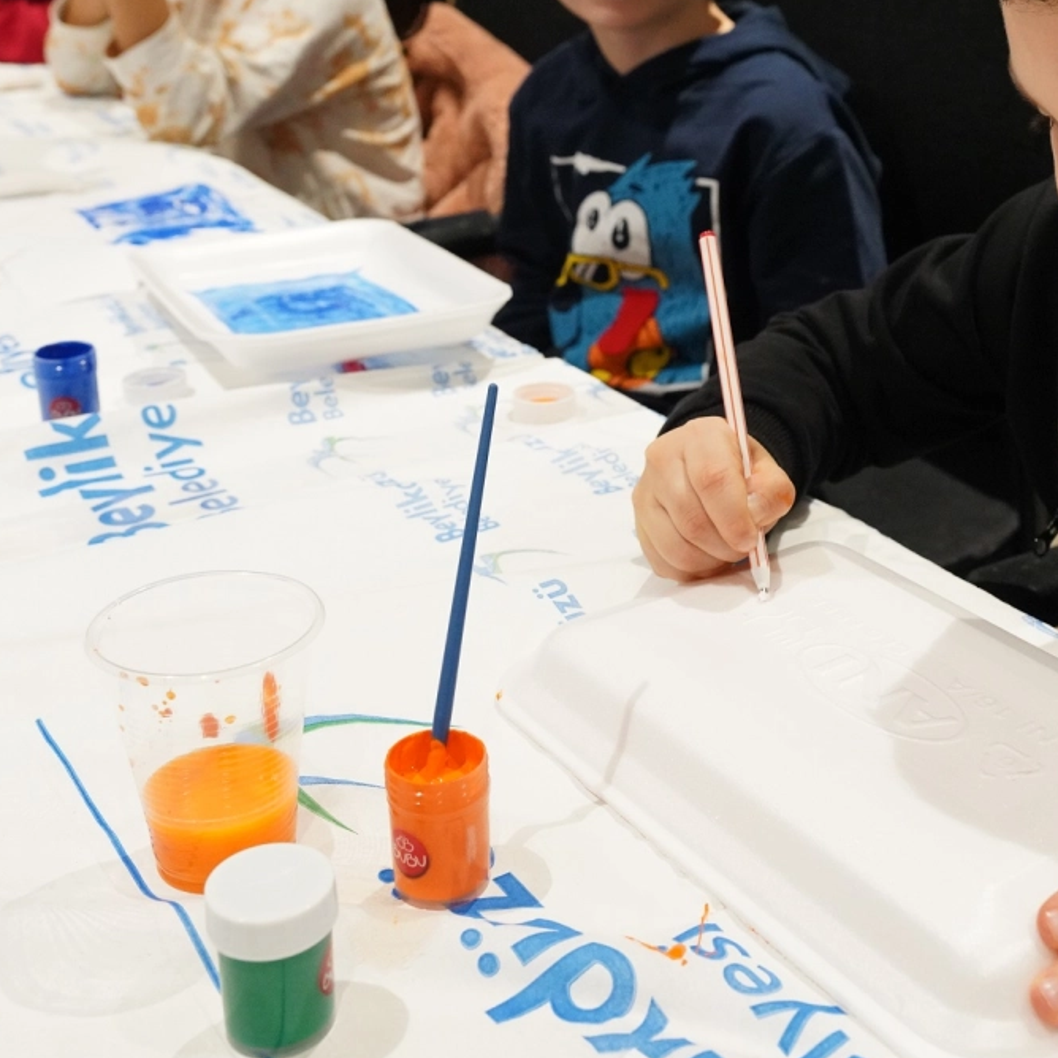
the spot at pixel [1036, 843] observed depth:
47.0 centimeters
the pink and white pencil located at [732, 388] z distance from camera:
63.5 centimeters
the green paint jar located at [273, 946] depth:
42.4 centimeters
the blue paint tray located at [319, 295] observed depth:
92.8 centimeters
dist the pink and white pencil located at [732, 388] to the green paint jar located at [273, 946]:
26.8 centimeters
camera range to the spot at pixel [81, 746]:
54.4 centimeters
